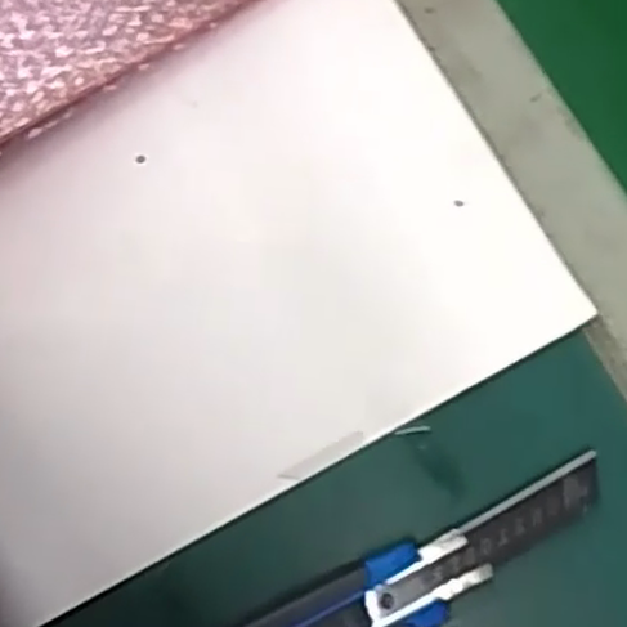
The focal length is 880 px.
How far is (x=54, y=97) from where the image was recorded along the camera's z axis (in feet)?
1.23

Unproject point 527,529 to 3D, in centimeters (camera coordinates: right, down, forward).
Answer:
(7.8, 7.7, 34.5)

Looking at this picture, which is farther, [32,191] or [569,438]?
[32,191]

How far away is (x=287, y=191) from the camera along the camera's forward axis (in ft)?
1.25

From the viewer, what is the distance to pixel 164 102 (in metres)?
0.38

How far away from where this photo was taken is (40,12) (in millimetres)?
377

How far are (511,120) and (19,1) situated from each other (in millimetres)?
224

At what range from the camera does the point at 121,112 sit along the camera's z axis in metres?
0.38

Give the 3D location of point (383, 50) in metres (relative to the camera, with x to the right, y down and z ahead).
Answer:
(0.031, -0.115, 0.375)

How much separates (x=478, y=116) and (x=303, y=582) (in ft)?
0.65

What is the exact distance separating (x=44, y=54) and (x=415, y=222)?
178 millimetres

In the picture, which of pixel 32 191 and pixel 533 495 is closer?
pixel 533 495

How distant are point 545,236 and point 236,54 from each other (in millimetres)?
154

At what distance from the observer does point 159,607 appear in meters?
0.36

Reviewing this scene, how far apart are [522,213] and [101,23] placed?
0.656 feet

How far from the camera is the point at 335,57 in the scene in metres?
0.38

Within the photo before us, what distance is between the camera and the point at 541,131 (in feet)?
1.20

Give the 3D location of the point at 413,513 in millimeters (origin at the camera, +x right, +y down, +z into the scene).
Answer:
(38, 73, 353)

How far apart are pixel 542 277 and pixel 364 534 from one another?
120mm

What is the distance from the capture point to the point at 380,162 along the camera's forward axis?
0.37 metres
